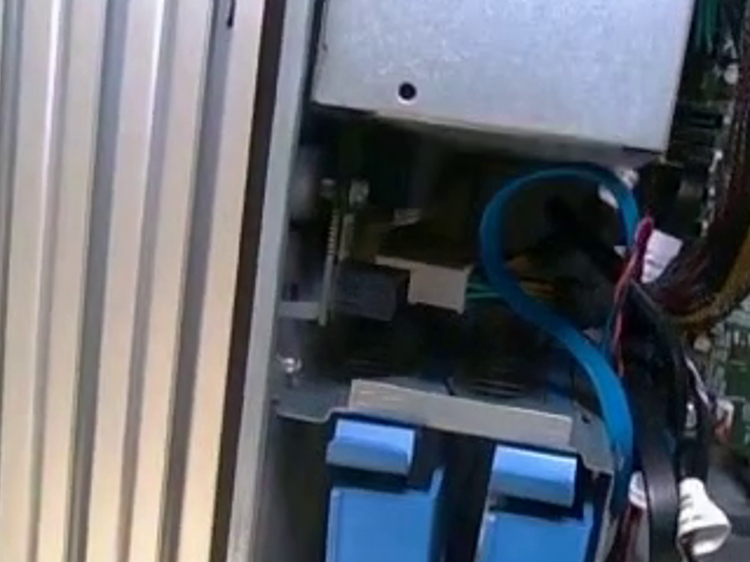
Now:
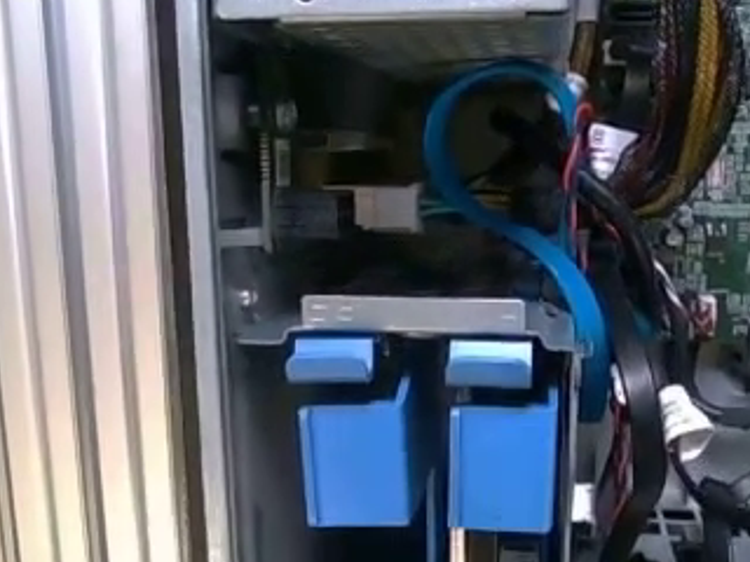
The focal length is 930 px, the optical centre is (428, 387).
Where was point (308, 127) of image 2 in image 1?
[375, 203]
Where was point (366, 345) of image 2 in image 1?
[408, 436]
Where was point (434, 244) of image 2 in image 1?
[473, 323]
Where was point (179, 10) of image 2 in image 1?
[279, 89]
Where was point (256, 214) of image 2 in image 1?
[313, 285]
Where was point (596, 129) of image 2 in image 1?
[650, 239]
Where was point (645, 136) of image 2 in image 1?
[695, 251]
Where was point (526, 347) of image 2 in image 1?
[570, 464]
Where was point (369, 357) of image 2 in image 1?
[409, 449]
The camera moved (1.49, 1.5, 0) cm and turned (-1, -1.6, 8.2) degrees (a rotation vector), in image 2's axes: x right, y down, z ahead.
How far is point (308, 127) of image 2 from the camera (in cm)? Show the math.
Match in image 1: (375, 203)
Lens distortion: small
Without the rotation = (375, 203) rotated by (1, 1.6, -8.2) degrees = (374, 194)
Shift in y = 194 - 127 = 67 px
Pixels from centre = 194 - 387 = -193 px
Depth = (focal length × move down - pixels from centre × move ahead) / shift = (930 × 1.5 - (-193) × 0) / 67 = (1395 - 0) / 67 = 1395 / 67 = 20.8 cm
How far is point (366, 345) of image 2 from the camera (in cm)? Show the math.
Match in image 1: (408, 436)
Lens distortion: small
Without the rotation = (408, 436) rotated by (1, 1.6, -8.2) degrees = (440, 420)
Shift in y = 420 - 345 = 75 px
Pixels from centre = 420 - 387 = 33 px
Depth = (focal length × move down - pixels from centre × move ahead) / shift = (930 × 1.5 - 33 × 0) / 75 = (1395 - 0) / 75 = 1395 / 75 = 18.6 cm
